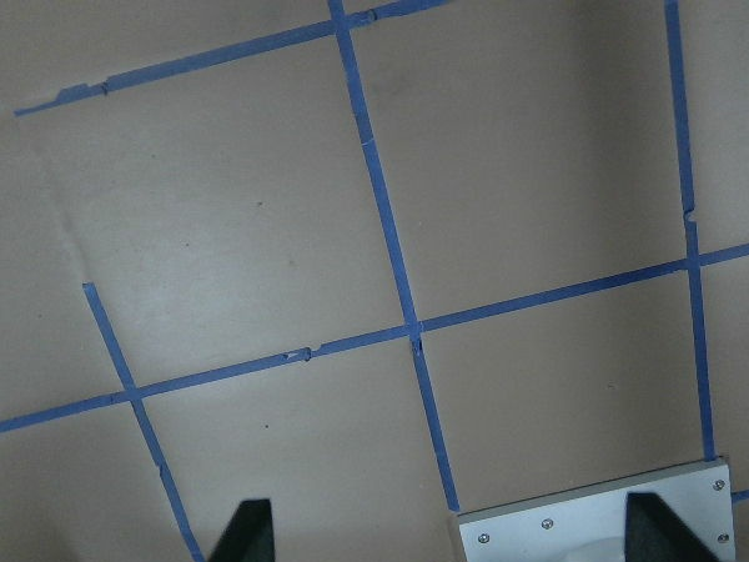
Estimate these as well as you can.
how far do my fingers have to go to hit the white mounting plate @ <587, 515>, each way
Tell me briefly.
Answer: You'd move 15.8 cm to the right, 18.2 cm down and 35.8 cm forward.
